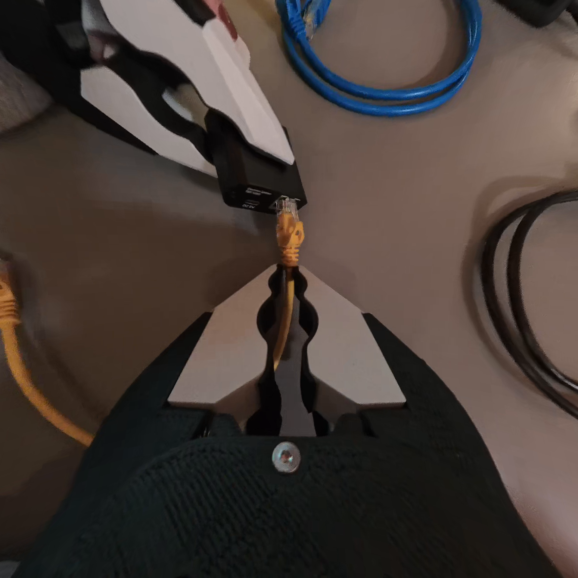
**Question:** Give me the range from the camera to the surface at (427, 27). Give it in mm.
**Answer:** Somewhere near 195 mm.

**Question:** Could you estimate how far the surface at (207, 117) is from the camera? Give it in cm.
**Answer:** 13 cm from the camera.

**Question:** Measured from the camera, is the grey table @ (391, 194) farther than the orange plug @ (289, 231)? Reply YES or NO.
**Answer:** YES

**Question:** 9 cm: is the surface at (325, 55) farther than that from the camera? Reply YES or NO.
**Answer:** YES

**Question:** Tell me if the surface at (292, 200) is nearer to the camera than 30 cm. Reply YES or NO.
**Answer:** YES

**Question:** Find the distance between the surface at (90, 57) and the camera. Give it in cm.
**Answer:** Somewhere near 12 cm.

